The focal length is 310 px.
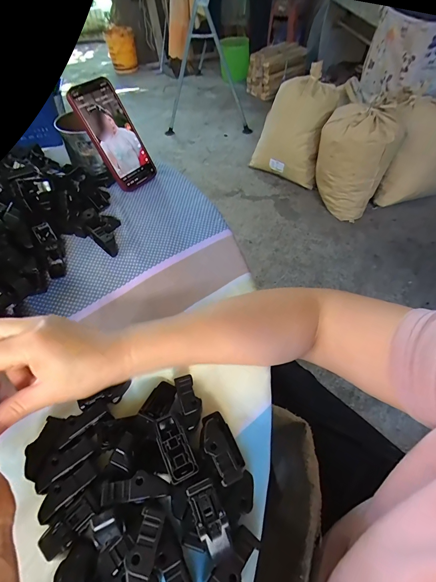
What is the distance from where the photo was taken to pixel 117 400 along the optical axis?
30.0 centimetres

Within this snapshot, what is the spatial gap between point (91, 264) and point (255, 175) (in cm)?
182.5

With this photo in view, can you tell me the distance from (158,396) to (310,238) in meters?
1.458

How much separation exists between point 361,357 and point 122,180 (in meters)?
0.447

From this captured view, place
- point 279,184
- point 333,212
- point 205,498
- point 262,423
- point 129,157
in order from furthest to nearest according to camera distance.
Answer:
1. point 279,184
2. point 333,212
3. point 129,157
4. point 262,423
5. point 205,498

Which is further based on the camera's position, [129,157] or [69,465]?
[129,157]

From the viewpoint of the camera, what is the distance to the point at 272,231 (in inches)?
65.10

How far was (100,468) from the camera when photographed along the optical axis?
0.828 ft

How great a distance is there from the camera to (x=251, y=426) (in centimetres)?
29.3

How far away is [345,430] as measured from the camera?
486mm

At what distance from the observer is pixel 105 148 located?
49.5 centimetres

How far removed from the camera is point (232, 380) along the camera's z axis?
1.045ft

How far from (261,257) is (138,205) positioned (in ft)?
3.445

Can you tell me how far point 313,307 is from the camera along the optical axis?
30.3 cm

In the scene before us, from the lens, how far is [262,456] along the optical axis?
0.278 m

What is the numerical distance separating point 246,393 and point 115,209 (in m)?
0.354

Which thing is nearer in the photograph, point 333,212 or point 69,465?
point 69,465

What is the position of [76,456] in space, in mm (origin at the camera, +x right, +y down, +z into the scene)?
(-116, 136, 255)

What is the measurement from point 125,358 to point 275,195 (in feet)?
5.971

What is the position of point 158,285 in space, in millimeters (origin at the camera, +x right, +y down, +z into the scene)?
(-74, -7, 383)

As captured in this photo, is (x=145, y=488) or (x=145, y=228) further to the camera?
(x=145, y=228)

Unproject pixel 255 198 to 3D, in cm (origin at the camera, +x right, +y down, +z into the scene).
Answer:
(22.3, -55.9, 186.9)

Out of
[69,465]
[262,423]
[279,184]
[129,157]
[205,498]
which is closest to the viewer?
[205,498]
